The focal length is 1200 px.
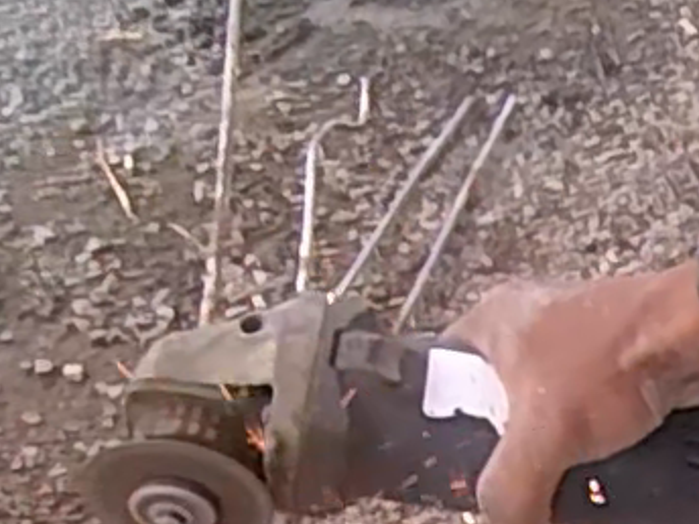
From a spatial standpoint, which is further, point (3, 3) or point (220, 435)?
point (3, 3)

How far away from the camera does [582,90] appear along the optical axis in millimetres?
970

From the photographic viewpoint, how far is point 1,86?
0.929 m

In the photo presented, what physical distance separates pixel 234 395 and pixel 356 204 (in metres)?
0.395

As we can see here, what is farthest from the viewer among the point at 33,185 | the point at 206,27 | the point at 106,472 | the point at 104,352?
the point at 206,27

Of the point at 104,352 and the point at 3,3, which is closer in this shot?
the point at 104,352

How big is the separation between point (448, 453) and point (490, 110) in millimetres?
535

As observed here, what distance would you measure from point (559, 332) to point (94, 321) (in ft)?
1.211

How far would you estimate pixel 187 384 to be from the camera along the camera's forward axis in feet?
1.469

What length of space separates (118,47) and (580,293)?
1.978 feet

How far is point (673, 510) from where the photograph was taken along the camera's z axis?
1.496 ft

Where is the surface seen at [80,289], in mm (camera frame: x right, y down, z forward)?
(-164, 16, 760)

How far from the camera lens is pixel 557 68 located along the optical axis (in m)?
1.002

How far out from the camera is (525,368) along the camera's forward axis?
444 millimetres

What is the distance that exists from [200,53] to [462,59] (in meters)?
0.216

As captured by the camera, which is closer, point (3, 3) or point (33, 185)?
point (33, 185)

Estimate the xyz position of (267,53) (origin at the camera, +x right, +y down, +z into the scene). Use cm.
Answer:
(-6.8, -17.2, 99.2)

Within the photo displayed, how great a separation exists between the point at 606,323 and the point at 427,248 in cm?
36.4

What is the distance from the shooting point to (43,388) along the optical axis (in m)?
0.697

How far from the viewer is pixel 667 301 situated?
1.398 ft

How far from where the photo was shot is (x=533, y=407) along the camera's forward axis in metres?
0.426

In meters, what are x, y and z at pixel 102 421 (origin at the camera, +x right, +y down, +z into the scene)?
(-0.132, 0.085, 0.676)

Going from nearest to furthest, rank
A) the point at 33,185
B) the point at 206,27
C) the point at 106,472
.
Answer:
1. the point at 106,472
2. the point at 33,185
3. the point at 206,27
